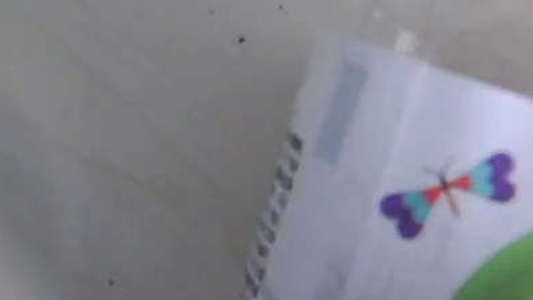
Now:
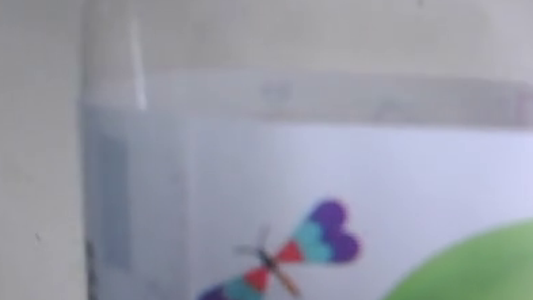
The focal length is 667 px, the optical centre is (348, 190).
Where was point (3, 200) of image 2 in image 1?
out of view
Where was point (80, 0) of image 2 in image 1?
out of view
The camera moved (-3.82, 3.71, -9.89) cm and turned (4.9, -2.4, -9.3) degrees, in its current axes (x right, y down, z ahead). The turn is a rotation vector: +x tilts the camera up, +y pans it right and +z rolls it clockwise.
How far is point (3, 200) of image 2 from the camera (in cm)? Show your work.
Match in image 1: out of view, so can't triangulate
Estimated depth ≈ 26.6 cm
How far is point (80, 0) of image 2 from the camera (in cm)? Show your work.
Match in image 1: out of view, so can't triangulate
Estimated depth ≈ 24.9 cm
